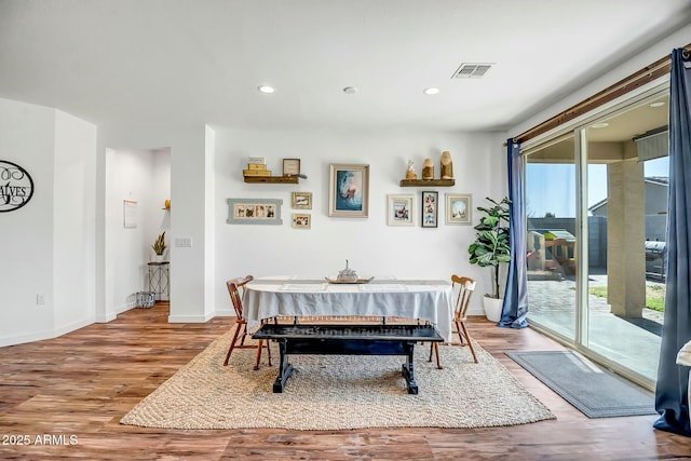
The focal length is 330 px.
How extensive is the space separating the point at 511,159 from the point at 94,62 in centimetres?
449

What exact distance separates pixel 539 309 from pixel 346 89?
352 centimetres

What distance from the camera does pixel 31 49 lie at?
2463mm

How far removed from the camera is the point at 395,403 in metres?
2.31

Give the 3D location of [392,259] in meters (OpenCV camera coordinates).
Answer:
(0.66, 0.41, 4.66)

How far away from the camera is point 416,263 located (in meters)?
4.66

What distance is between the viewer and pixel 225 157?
462cm

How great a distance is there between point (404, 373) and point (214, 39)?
289cm

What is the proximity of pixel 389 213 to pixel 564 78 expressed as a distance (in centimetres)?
244

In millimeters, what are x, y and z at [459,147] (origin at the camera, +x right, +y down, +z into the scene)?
(1622, -1184, 4688)

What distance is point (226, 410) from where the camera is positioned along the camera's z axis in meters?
2.22

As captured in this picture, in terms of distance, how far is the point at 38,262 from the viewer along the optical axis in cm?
366

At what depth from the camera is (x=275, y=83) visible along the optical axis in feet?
10.1

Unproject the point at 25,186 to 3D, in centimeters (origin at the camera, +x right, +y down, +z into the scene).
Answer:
(-350, -48, 360)

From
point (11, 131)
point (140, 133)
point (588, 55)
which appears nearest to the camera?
point (588, 55)

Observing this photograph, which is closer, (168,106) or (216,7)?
(216,7)

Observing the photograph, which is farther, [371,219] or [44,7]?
[371,219]

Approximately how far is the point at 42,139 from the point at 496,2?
4633 mm

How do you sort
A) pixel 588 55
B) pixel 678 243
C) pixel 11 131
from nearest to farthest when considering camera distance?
pixel 678 243 → pixel 588 55 → pixel 11 131

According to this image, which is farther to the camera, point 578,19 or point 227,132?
point 227,132

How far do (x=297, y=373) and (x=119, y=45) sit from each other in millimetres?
2880

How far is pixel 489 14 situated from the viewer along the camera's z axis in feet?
6.77

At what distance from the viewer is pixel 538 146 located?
4.05 metres
